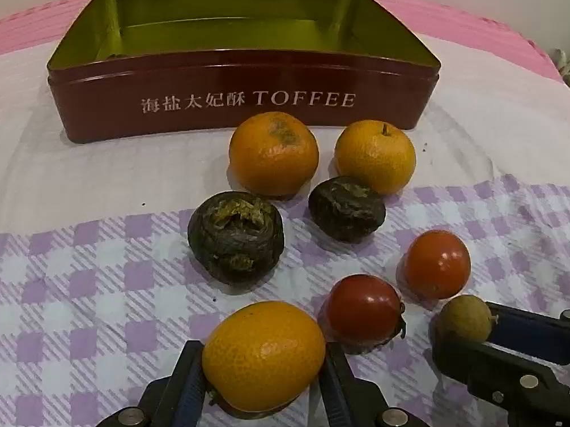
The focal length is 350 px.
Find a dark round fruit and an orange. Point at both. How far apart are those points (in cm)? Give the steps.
Dark round fruit: pixel (235, 233), depth ≈ 13.1 cm
Orange: pixel (260, 358), depth ≈ 10.0 cm
Offset in the image plane ≈ 4.0 cm
Depth offset = 13.1 - 10.0 = 3.1 cm
Total distance = √(offset in the image plane² + depth offset²) = √(4.0² + 3.1²) = 5.1 cm
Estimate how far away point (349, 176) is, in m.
0.160
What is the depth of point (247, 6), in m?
0.270
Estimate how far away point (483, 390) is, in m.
0.101
